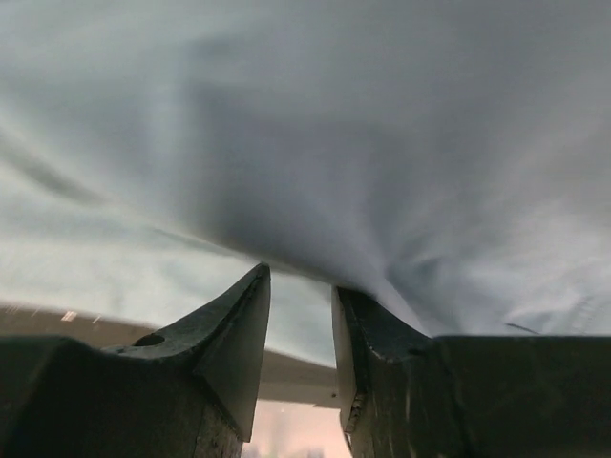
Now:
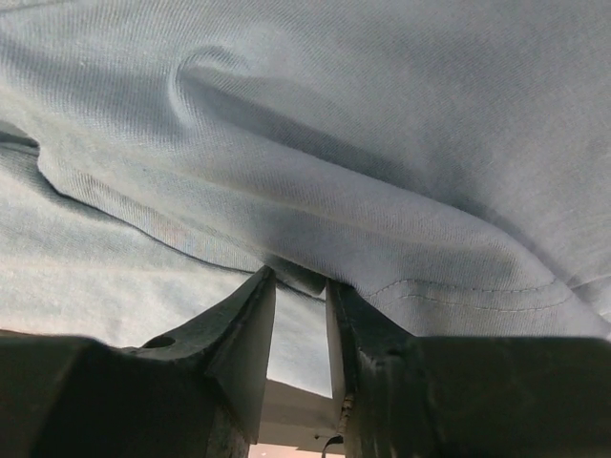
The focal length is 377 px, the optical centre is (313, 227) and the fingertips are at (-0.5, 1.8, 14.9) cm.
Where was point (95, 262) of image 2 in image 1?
[97, 245]
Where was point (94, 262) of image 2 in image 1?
[95, 245]
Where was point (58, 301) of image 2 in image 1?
[62, 280]
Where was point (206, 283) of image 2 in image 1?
[206, 265]
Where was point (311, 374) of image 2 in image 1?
[313, 345]
